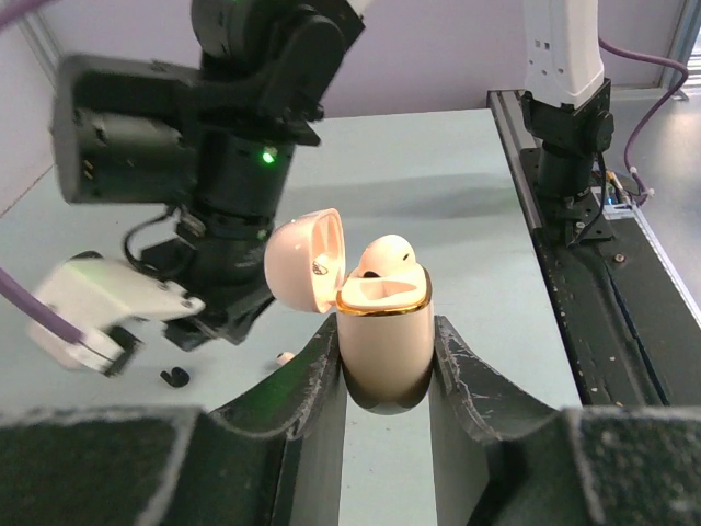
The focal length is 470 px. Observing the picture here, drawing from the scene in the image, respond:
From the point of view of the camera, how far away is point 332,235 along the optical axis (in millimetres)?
137

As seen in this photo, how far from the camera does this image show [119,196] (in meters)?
0.24

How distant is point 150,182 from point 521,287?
1.176 ft

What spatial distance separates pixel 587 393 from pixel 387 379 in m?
0.34

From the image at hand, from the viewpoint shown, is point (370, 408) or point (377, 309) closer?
point (370, 408)

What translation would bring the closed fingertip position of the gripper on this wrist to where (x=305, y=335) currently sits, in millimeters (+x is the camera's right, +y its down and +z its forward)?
(-56, 51, 315)

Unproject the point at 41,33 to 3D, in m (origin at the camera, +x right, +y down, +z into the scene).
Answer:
(-0.486, -0.363, 0.793)

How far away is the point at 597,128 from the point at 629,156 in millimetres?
203

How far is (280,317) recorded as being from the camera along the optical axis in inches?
19.12

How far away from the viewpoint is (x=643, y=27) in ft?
2.31

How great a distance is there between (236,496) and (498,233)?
536 millimetres

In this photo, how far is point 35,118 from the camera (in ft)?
2.61

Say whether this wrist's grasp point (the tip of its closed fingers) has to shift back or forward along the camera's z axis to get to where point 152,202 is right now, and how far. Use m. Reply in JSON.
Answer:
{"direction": "forward", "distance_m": 0.111}

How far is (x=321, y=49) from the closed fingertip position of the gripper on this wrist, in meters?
0.16

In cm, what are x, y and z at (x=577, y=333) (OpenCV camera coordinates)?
(20.8, 6.5, 41.3)

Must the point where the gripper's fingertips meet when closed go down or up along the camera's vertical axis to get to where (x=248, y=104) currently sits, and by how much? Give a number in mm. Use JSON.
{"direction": "up", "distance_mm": 101}

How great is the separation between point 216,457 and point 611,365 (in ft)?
1.40

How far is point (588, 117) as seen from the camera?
0.45 meters

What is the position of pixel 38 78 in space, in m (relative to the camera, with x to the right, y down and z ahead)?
(-0.499, -0.298, 0.808)

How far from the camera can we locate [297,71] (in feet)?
0.79

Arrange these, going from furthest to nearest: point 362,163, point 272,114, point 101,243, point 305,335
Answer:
point 362,163 > point 101,243 > point 305,335 > point 272,114

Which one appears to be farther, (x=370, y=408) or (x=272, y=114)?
(x=272, y=114)

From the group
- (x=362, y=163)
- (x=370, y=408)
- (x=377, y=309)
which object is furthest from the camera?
(x=362, y=163)

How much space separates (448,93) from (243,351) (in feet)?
1.92

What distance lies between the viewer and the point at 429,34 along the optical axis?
747 millimetres

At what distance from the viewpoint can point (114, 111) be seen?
0.762 ft

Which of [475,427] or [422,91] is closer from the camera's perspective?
[475,427]
